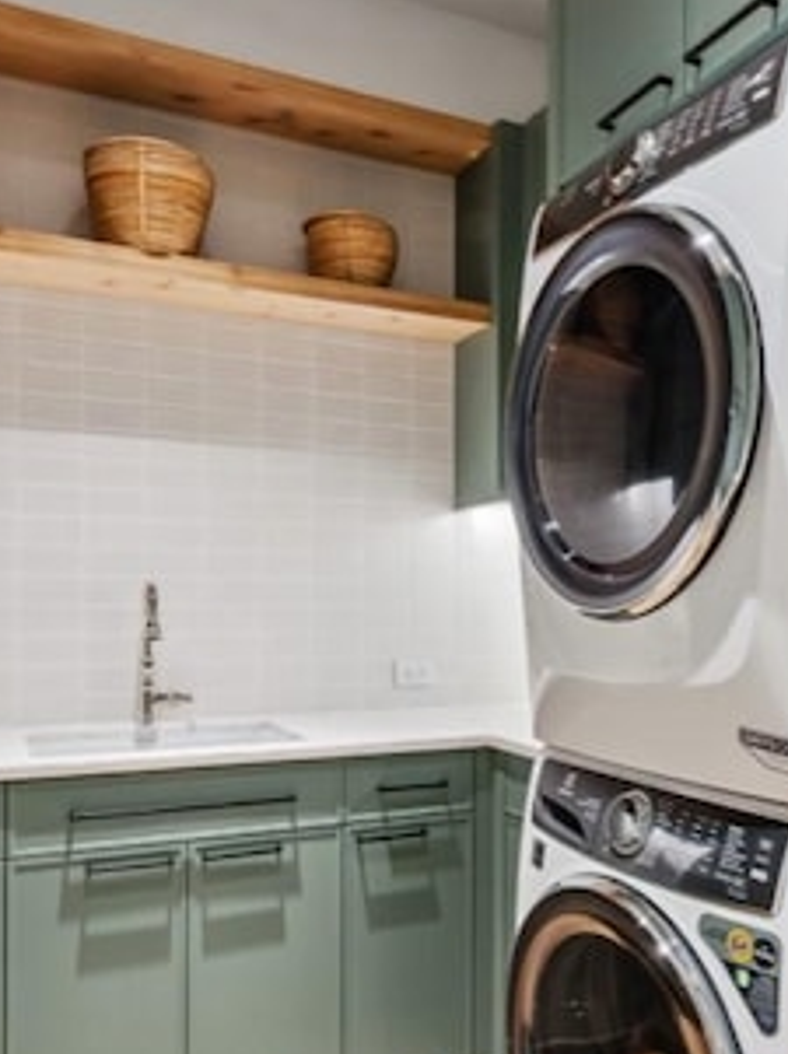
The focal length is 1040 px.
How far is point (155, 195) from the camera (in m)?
2.340
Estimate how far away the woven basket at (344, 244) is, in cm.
265.2
